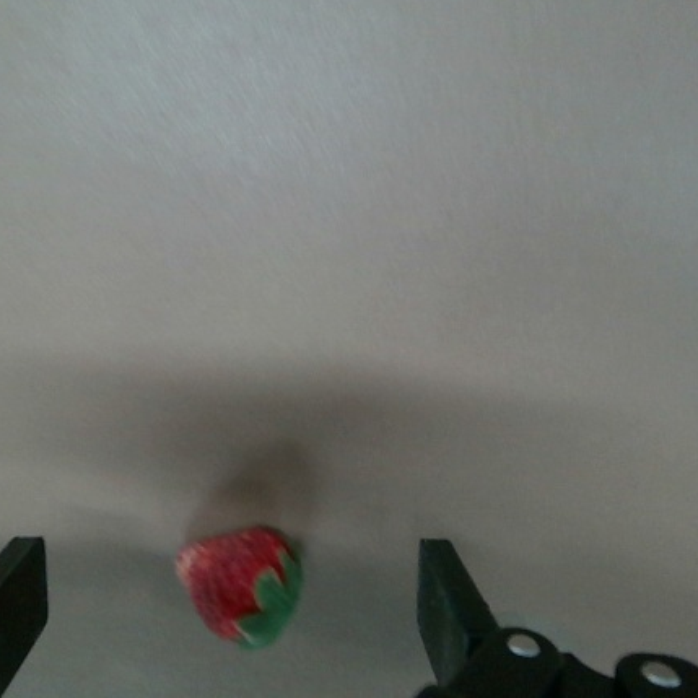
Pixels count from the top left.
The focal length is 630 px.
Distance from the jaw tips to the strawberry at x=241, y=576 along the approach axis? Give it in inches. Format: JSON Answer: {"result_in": 0.2}
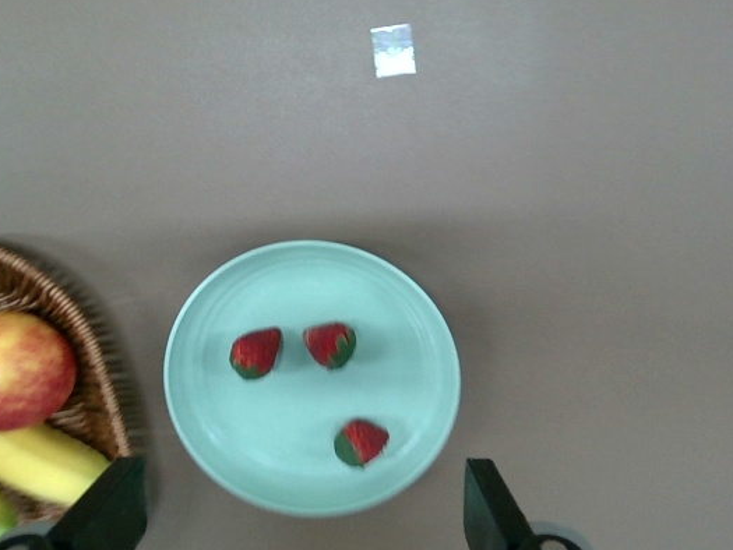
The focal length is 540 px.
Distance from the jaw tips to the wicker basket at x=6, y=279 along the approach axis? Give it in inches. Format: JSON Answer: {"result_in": 7.7}
